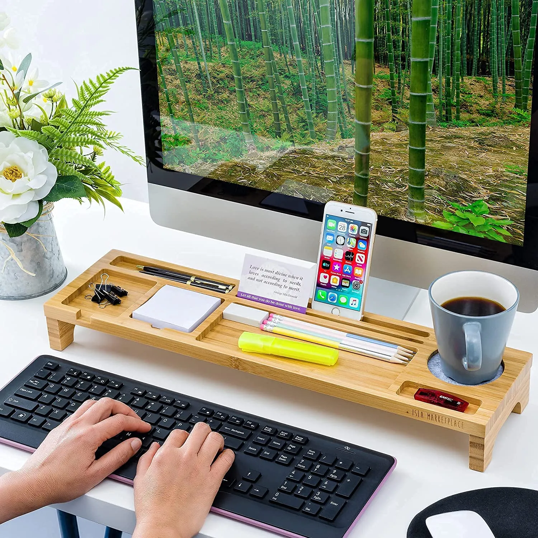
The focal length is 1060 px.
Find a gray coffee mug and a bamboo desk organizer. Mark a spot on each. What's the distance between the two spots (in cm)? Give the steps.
Gray coffee mug: pixel (472, 332), depth ≈ 106.0 cm
Bamboo desk organizer: pixel (301, 374), depth ≈ 112.2 cm
Offset across the image ≈ 17.6 cm
Depth offset = 112.2 - 106.0 = 6.2 cm
Straight-line distance = sqrt(offset across the image^2 + depth offset^2) = sqrt(17.6^2 + 6.2^2) = 18.7 cm
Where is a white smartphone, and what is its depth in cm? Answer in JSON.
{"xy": [344, 260], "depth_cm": 120.8}
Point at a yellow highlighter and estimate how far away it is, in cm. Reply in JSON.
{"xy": [287, 348], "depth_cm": 114.8}
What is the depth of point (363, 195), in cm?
121.5
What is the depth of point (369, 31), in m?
1.129
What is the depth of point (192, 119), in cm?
129.4
